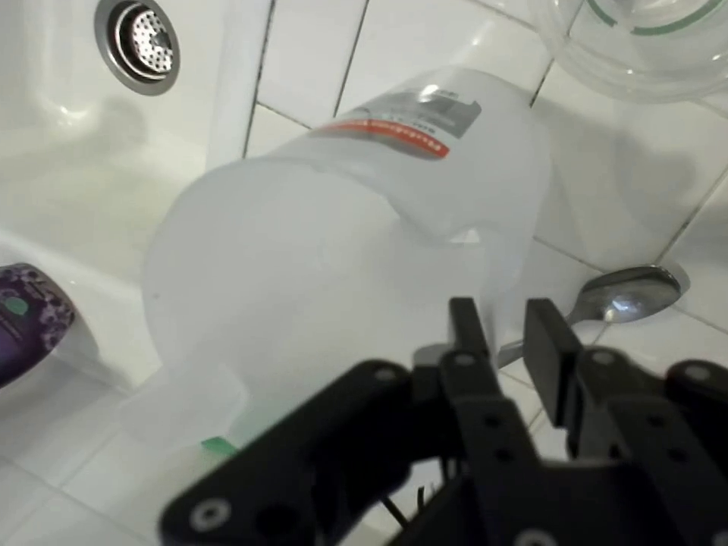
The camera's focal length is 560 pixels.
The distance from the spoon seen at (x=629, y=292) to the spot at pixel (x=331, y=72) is 0.228 metres.
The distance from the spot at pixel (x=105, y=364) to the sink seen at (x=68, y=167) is 0.244 metres.
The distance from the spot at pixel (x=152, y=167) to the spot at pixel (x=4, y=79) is 0.182 metres.
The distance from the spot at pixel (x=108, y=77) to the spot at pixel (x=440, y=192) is 0.651 metres.
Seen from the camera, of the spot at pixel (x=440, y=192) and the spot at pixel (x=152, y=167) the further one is the spot at pixel (x=152, y=167).
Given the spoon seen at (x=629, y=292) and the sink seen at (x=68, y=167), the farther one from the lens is the sink.
